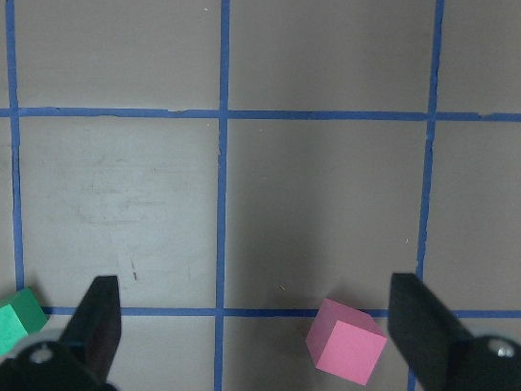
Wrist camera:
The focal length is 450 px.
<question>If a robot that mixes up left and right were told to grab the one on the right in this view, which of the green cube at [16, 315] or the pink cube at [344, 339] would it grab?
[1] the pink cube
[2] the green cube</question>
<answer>[2] the green cube</answer>
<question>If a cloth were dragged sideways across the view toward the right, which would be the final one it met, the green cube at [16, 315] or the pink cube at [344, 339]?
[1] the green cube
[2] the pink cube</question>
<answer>[2] the pink cube</answer>
